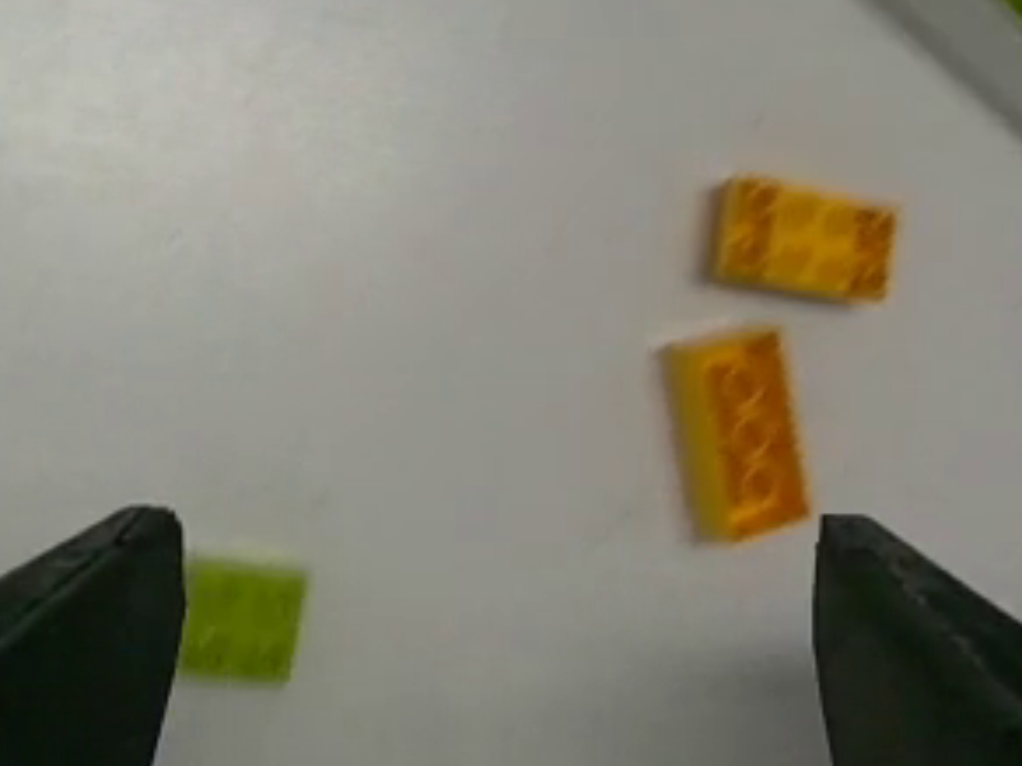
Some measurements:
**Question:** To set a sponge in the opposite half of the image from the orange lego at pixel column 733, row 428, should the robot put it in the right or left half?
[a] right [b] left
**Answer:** b

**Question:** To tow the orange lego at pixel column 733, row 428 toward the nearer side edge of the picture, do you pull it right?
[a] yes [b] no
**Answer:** a

